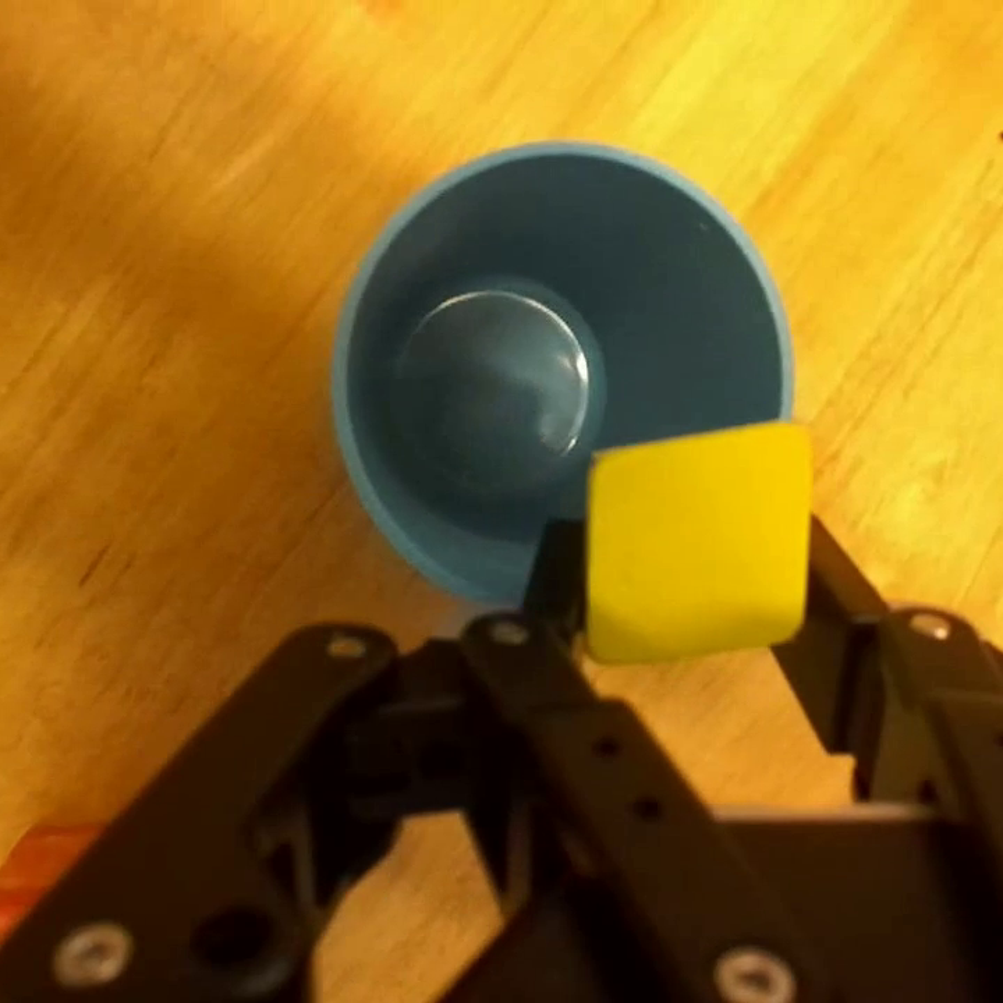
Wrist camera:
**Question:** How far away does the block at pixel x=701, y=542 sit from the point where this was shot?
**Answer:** 0.137 m.

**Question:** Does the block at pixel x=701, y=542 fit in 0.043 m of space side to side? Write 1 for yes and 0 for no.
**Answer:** 1

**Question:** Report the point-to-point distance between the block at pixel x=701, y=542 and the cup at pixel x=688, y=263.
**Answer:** 0.066 m.

